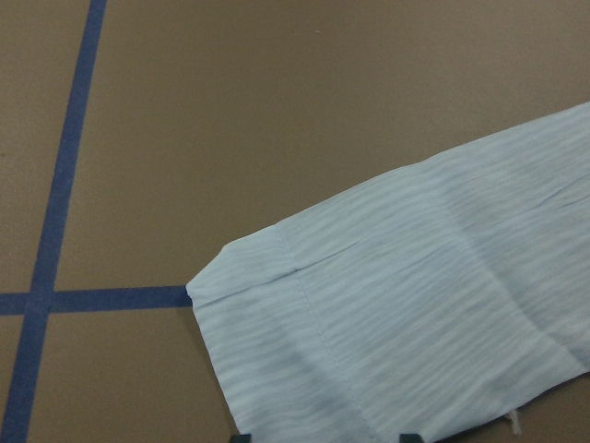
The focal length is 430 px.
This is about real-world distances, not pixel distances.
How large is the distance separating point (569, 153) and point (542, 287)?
0.090m

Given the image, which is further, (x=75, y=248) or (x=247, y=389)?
(x=75, y=248)

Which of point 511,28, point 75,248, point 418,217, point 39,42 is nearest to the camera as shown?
point 75,248

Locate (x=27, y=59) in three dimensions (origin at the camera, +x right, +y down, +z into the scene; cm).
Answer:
(-15.4, -9.5, 24.5)

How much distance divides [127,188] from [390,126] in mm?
145

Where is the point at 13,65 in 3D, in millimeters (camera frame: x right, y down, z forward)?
(-160, -90, 242)

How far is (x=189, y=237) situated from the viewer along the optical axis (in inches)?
7.98

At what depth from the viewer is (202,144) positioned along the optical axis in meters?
0.228

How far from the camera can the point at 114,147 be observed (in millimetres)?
223

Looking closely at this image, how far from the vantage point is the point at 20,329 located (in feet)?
0.586

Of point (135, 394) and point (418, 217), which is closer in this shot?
point (135, 394)

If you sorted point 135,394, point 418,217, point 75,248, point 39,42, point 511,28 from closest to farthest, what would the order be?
point 135,394, point 75,248, point 418,217, point 39,42, point 511,28

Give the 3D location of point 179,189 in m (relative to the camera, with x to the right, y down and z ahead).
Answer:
(-0.058, -0.017, 0.214)

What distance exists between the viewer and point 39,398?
6.61 inches

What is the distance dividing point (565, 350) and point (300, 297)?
0.121 meters

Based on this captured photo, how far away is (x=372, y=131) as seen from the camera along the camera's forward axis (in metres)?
0.240

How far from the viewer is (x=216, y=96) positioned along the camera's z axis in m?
0.243

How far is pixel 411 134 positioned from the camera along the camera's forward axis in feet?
0.793

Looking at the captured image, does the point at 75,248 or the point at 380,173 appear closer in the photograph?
the point at 75,248

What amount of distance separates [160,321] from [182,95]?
0.420 feet

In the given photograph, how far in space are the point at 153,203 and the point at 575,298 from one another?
207mm

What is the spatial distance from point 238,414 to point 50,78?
0.207 metres

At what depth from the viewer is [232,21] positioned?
273 mm
